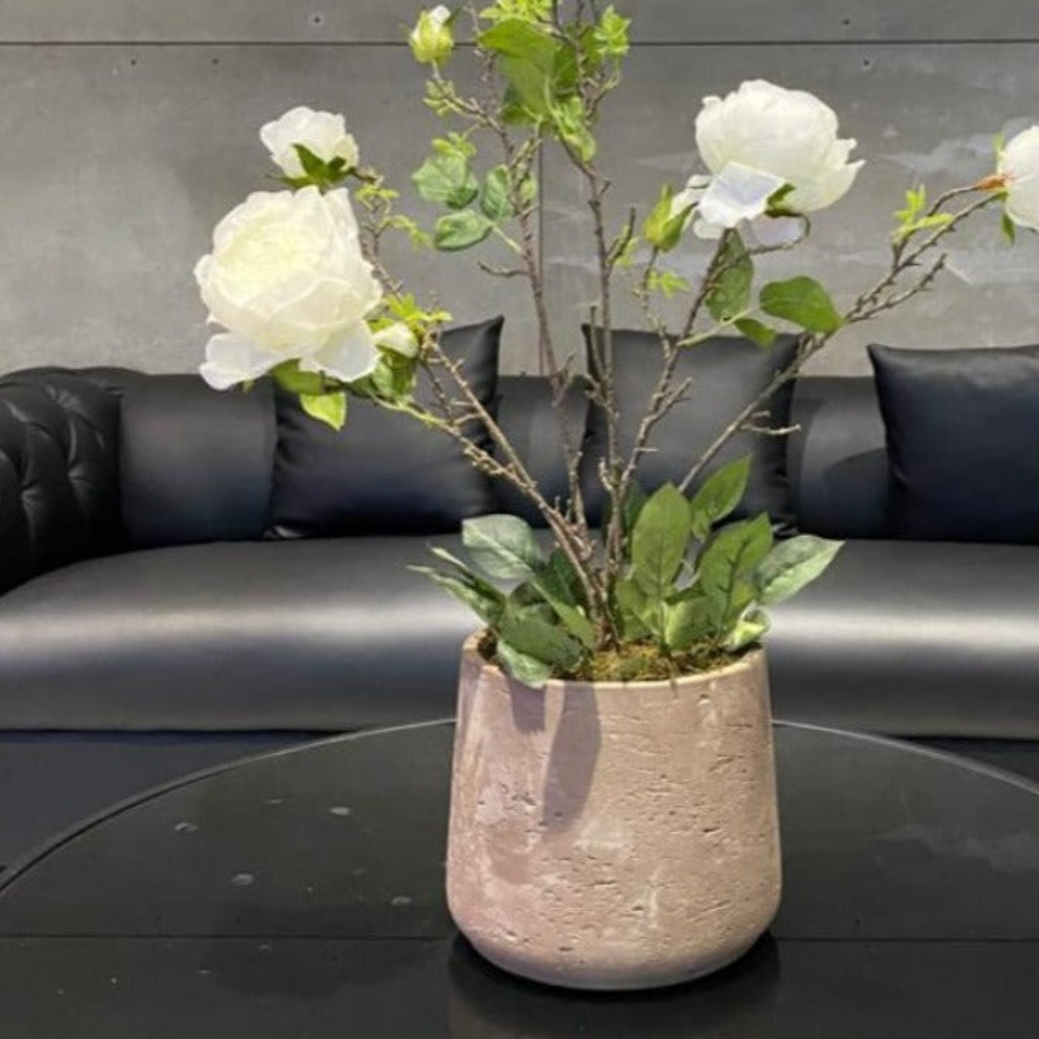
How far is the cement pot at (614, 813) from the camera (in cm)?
99.3
